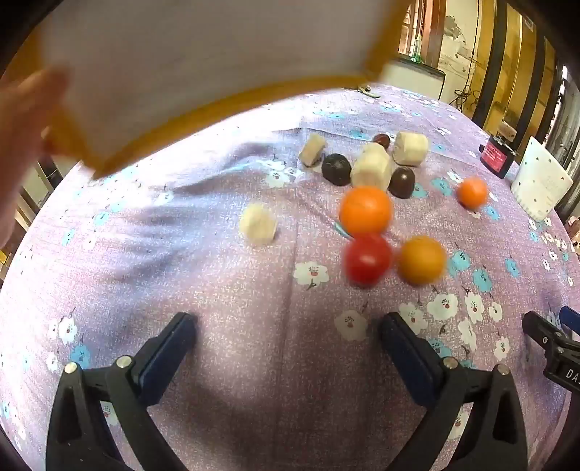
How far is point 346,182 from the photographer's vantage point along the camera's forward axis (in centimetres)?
16.9

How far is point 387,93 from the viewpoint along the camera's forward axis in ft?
1.333

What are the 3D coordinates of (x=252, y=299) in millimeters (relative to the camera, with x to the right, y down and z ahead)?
(-18, 27, 119)

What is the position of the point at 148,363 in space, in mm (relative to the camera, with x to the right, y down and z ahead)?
(-51, 42, 63)

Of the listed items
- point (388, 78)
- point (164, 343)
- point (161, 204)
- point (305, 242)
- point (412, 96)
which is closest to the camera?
point (164, 343)

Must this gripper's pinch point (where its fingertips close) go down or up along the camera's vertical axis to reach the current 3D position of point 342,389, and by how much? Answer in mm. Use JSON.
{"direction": "down", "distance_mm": 33}

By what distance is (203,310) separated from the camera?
0.114 meters

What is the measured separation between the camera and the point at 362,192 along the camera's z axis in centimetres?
13.4

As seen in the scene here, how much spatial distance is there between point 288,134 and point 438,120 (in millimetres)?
367

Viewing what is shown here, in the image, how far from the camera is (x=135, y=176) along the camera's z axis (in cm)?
19.4

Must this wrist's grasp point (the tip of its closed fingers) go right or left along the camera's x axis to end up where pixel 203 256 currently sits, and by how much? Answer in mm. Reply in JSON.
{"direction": "left", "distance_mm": 53}

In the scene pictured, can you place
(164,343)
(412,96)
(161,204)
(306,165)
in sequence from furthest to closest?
(412,96), (306,165), (161,204), (164,343)

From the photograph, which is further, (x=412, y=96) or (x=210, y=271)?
(x=412, y=96)

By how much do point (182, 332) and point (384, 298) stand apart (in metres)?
0.109

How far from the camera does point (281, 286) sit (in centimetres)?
12.3

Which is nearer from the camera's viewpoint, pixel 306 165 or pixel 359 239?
pixel 359 239

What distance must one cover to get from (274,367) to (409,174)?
171 mm

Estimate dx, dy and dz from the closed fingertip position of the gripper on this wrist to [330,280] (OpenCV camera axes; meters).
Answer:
(0.025, -0.017, -0.005)

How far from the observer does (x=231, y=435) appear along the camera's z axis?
75mm

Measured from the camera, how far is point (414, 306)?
0.114 m

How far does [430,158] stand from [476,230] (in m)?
0.117

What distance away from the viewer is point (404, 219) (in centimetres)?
15.3

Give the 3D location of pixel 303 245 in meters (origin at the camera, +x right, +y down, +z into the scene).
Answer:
(0.011, -0.003, 0.140)

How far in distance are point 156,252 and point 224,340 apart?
8.0 cm

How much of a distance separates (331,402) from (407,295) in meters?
0.076

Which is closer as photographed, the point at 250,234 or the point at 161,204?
the point at 250,234

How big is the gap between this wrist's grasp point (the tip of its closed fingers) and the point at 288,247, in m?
0.037
